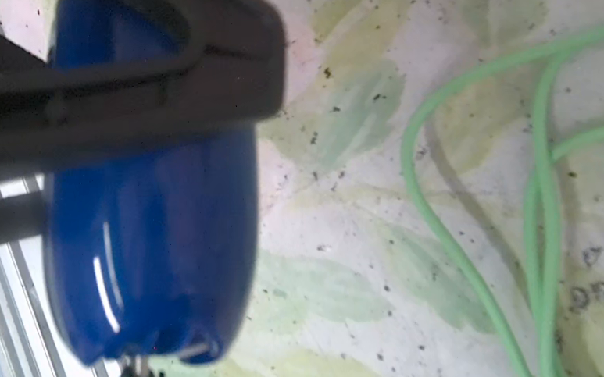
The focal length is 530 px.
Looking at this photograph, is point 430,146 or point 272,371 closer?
point 430,146

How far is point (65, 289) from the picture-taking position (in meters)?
0.074

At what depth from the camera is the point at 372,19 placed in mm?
199

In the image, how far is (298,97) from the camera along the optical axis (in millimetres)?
212

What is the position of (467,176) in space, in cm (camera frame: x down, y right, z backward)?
(-0.5, 5.1, -20.2)

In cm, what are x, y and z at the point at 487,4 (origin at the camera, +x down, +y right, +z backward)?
(-5.7, 5.7, -18.9)

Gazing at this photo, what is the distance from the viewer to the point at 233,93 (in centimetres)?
7.0

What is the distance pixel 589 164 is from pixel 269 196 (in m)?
0.102

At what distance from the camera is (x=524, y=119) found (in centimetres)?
19.4

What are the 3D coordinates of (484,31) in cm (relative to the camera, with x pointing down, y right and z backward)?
(-4.9, 5.6, -19.1)

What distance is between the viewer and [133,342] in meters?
0.075

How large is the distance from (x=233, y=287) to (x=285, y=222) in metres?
0.142

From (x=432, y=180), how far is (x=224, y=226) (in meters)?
0.138

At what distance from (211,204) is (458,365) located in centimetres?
16.2

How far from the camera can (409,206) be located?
0.210 m

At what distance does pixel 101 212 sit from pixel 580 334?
176 mm

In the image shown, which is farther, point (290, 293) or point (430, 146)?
point (290, 293)

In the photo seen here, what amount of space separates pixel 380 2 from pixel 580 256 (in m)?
0.096

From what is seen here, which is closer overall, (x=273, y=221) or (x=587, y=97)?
(x=587, y=97)

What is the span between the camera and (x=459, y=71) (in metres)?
0.196

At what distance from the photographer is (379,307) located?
0.220 m
